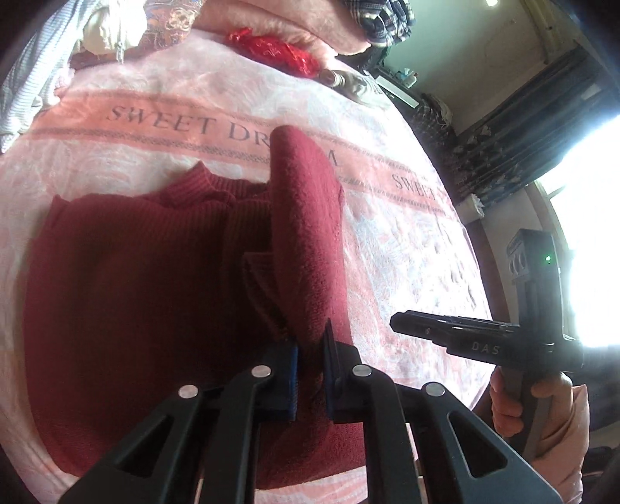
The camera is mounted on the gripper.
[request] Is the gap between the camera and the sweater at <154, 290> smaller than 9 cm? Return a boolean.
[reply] False
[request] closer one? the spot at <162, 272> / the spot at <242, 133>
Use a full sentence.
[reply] In this photo, of the spot at <162, 272> and the spot at <242, 133>, the one closer to the camera is the spot at <162, 272>.
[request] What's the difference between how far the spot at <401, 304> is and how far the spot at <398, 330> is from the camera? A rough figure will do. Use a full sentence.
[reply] The difference in camera distance, the spot at <401, 304> minus the spot at <398, 330>, is 15 cm.
